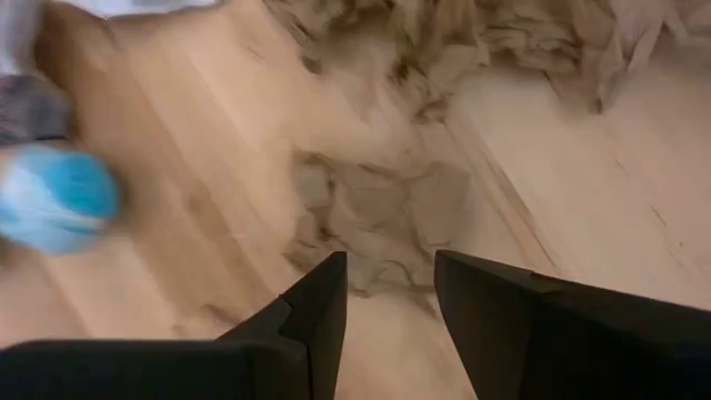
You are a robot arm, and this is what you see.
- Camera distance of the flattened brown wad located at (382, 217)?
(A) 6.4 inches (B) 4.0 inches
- A
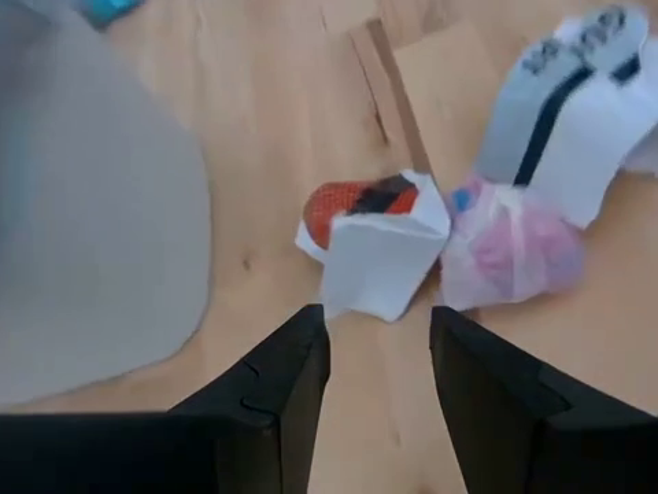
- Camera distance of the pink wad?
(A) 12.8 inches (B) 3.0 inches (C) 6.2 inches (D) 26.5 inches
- C
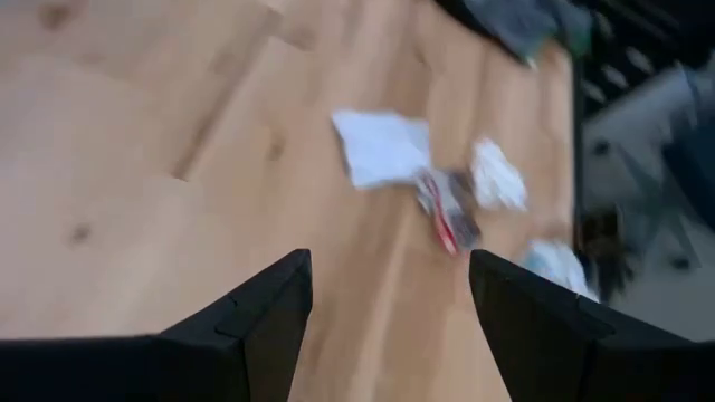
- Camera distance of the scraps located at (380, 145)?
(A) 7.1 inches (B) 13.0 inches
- B
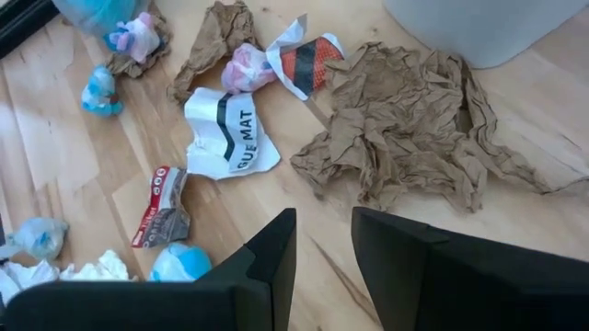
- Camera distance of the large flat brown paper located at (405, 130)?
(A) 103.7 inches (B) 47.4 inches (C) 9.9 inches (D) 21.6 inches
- C
